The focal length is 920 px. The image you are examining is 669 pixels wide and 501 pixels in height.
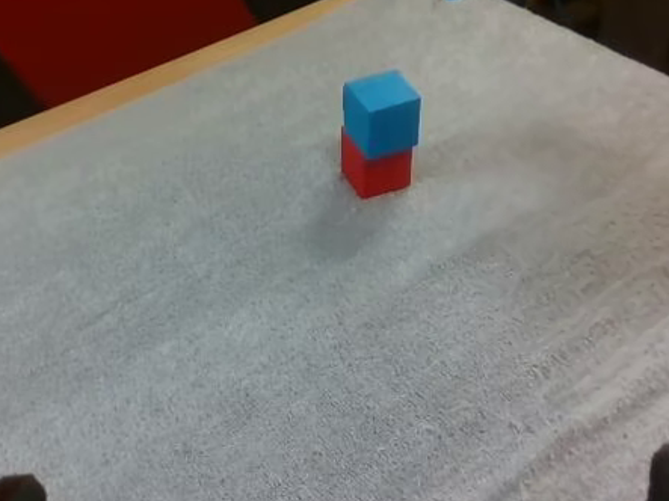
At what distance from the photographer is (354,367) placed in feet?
1.769

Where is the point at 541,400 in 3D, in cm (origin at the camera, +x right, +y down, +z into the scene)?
(11.5, 8.4, 52.0)

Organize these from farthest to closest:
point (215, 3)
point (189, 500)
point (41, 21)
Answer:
point (215, 3) → point (41, 21) → point (189, 500)

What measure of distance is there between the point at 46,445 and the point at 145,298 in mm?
120

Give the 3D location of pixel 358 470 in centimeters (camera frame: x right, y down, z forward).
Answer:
(1.3, 11.6, 48.6)

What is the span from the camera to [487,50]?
2.652ft

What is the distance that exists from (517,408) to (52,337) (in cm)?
27.9

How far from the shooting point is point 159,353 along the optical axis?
0.548 m

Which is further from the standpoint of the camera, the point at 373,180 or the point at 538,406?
the point at 373,180

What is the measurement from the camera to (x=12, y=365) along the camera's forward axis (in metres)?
0.541

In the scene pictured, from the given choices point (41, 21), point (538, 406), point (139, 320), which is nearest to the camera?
point (538, 406)

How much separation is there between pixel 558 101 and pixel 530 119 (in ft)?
0.117

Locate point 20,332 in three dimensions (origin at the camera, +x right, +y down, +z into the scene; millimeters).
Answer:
(-193, 51, 561)

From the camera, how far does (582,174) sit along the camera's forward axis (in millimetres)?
675

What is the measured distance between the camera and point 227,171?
681 millimetres

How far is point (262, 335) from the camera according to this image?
558mm

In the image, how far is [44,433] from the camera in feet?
1.654

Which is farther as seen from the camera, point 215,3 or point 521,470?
point 215,3

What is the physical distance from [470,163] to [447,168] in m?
0.018

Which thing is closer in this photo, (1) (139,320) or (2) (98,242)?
(1) (139,320)

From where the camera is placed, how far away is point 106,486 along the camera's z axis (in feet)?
1.571

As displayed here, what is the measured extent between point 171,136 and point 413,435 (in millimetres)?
332

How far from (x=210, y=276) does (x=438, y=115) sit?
0.812 feet
